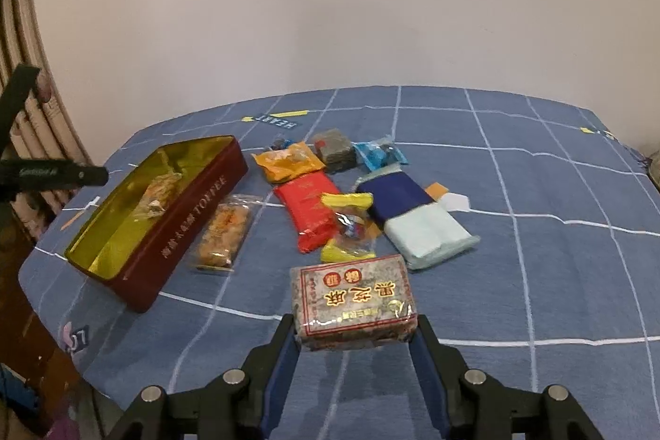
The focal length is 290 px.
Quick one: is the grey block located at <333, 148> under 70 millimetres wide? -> yes
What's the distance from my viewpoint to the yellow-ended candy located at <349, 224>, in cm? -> around 22.2 centimetres
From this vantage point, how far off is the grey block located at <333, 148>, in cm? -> around 31.1 centimetres
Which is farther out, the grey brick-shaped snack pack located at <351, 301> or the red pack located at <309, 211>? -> the red pack
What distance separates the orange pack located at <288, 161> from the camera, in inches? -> around 12.3 inches
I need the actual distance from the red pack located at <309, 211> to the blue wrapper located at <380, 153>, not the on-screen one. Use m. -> around 0.104 metres
